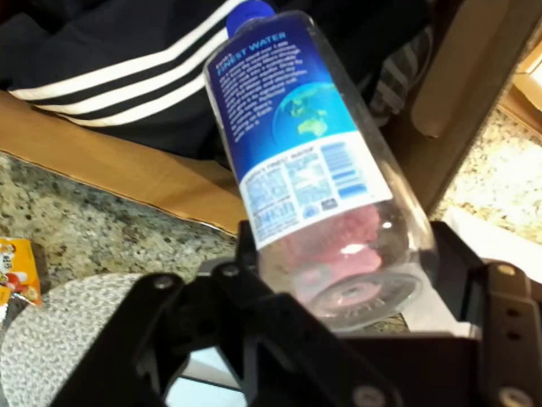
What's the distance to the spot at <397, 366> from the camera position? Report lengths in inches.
That's 3.5 inches.
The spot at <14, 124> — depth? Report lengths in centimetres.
Roughly 31.1 centimetres from the viewpoint.
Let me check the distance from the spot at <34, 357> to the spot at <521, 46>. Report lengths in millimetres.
About 599 millimetres apart.
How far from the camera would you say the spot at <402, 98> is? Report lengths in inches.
Somewhere near 15.4 inches.
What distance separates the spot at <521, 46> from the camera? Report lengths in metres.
0.238 metres.
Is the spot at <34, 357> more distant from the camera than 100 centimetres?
no
